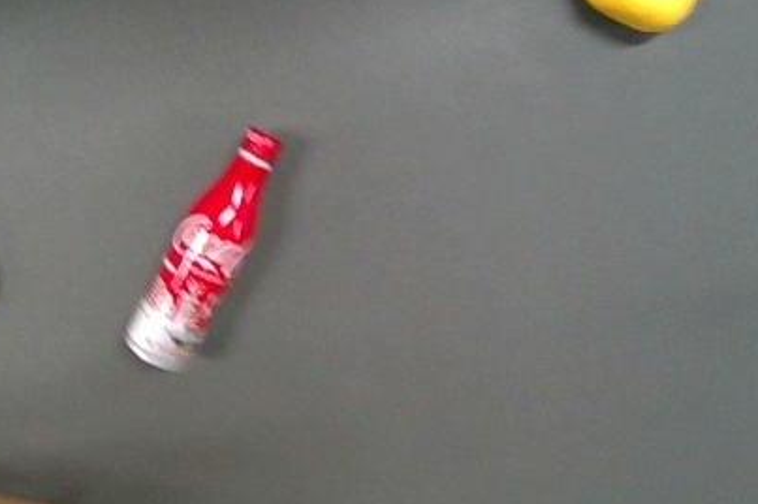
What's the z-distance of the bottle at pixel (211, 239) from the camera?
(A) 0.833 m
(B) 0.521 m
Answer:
(B)
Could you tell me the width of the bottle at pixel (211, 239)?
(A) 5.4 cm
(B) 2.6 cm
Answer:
(A)
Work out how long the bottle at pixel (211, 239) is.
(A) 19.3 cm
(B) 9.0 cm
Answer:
(A)
